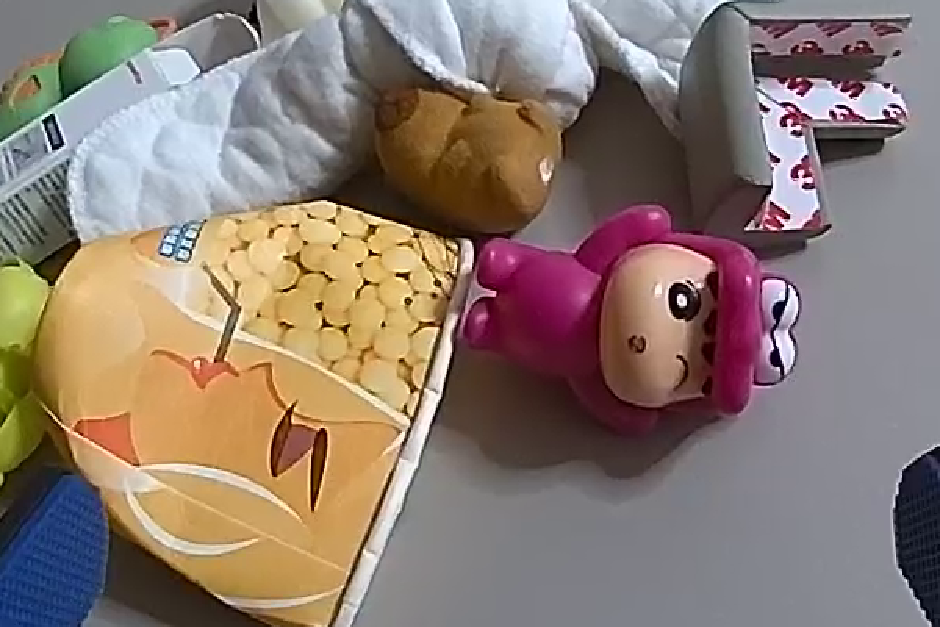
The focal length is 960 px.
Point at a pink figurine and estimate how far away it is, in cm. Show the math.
Pixel: (656, 318)
Opposite edges: (587, 410), (673, 230)
Size in the image = sqrt((673 - 587)^2 + (410 - 230)^2) = 199 px
Actual size ≈ 4.1 cm
Distance from the camera = focal length * actual size / size in the image = 960 * 4.1 / 199 = 19.8 cm
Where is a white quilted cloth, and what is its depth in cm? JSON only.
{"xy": [274, 127], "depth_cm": 24.6}
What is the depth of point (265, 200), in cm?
24.5
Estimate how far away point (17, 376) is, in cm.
21.1
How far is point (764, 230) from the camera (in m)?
0.220
